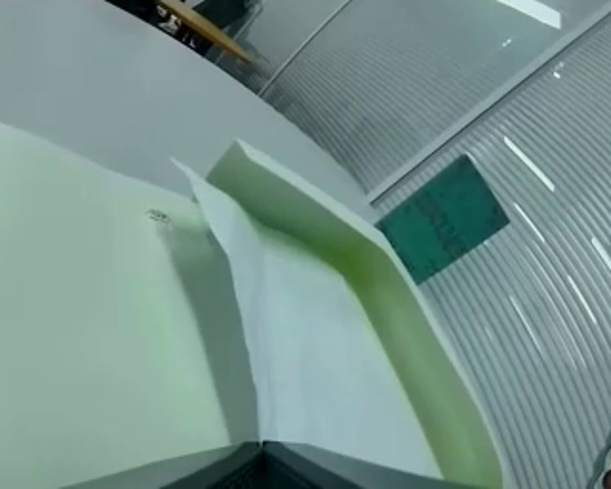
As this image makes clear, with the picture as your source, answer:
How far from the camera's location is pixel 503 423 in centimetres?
53.9

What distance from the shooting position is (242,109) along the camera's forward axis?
0.544 m

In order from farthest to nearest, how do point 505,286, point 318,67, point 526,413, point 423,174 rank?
point 318,67 > point 423,174 > point 505,286 > point 526,413

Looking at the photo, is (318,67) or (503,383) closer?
(503,383)

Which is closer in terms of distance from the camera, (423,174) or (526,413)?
(526,413)

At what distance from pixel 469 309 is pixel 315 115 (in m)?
1.040

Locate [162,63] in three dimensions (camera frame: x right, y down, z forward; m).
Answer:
(-0.222, -0.311, 0.423)

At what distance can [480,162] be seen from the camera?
797 millimetres

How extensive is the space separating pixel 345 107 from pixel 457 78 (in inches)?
17.74

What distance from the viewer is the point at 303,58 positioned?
152.9 centimetres

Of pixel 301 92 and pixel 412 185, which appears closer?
pixel 412 185

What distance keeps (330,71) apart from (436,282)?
111.5 cm

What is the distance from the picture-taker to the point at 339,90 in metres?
1.265

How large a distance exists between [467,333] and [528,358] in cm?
15.8

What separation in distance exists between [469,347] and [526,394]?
0.585ft

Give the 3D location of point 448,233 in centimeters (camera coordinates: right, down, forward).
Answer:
(29.9, -3.1, 59.6)

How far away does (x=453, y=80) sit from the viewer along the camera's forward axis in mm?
924

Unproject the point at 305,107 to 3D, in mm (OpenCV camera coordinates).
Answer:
(10, -659, 1379)

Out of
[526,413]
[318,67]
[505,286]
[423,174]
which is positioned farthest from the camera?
[318,67]

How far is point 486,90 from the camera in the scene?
0.840 m

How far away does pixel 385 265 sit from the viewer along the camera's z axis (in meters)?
0.287

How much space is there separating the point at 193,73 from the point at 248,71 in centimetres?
170.6

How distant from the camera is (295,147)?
26.43 inches
